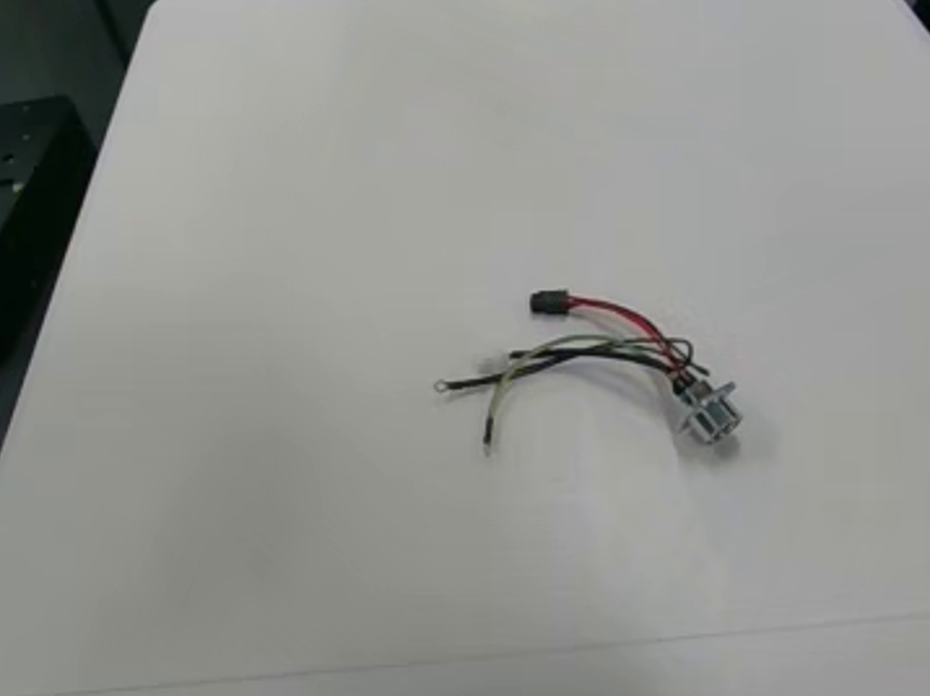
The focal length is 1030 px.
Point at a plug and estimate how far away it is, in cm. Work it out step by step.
Location: (710, 416)
Edge pixels: (702, 379), (716, 442)
Apparent span = √((716 - 702)² + (442 - 379)²) = 65 px
Physical span ≈ 3.9 cm
Distance = focal length × physical span / apparent span = 1030 × 3.9 / 65 = 61.8 cm
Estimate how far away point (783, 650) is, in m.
0.49
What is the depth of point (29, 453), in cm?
72.1
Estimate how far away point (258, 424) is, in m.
0.69
